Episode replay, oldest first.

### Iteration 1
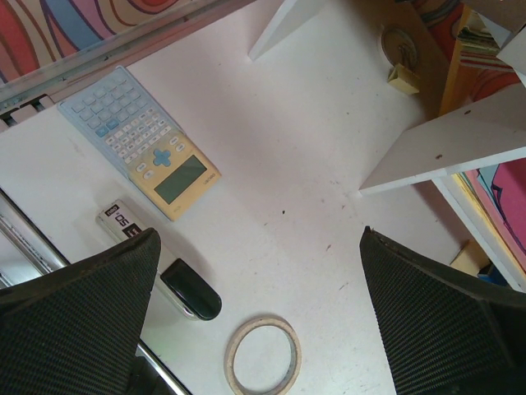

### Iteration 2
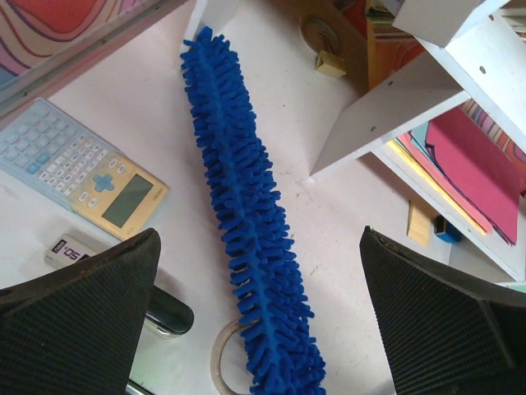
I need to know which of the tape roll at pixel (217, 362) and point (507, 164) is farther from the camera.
Point (507, 164).

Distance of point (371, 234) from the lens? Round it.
14 centimeters.

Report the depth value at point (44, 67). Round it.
40 centimeters.

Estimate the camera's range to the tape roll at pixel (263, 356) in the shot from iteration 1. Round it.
37 centimeters.

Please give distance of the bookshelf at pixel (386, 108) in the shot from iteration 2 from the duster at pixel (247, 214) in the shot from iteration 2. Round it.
23 centimeters.

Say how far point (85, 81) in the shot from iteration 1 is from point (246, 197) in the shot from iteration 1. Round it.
24 centimeters.

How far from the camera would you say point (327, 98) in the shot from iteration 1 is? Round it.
48 centimeters.

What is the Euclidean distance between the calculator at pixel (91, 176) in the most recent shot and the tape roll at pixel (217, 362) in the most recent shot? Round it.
24 centimeters.

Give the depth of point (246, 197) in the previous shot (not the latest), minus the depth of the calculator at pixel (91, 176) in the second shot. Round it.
7 centimeters.

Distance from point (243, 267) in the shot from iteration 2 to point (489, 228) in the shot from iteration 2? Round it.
36 centimeters.

